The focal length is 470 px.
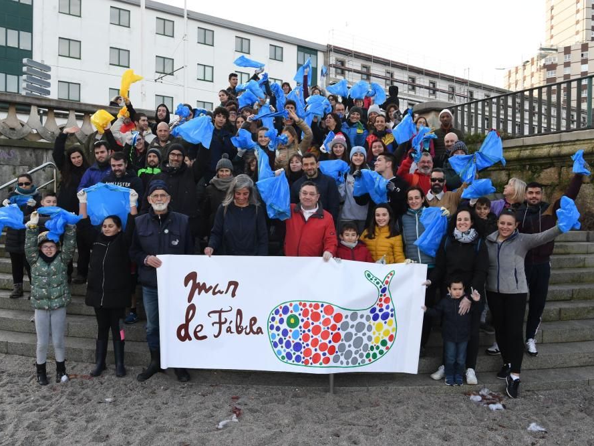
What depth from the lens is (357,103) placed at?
370 inches

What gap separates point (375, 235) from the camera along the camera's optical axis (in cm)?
455

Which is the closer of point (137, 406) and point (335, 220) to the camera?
point (137, 406)

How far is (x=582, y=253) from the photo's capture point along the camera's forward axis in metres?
7.10

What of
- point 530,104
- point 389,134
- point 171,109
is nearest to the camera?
point 389,134

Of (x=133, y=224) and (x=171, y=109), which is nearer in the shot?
(x=133, y=224)

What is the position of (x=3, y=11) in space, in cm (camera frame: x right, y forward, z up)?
(-1666, 2671, 1201)

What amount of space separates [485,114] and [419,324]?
7045mm

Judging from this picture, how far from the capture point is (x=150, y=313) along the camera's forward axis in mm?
4343

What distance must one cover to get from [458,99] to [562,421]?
50.7 m

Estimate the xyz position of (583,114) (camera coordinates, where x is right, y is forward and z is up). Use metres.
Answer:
(4.90, 8.01, 1.85)

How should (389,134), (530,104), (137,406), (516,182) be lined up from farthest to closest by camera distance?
(530,104)
(389,134)
(516,182)
(137,406)

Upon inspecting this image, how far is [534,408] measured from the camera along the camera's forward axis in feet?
12.8

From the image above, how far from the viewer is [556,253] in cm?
697

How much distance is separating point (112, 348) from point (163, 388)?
3.18ft

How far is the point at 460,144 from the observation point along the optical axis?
554cm

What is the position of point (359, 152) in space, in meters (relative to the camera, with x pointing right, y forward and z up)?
(0.69, 5.23, 0.79)

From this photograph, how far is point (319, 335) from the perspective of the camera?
13.1 ft

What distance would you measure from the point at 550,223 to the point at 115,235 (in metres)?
4.33

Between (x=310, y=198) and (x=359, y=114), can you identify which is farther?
(x=359, y=114)

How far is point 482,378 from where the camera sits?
439 cm

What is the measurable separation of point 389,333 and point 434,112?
24.2ft

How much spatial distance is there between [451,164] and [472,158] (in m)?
0.23
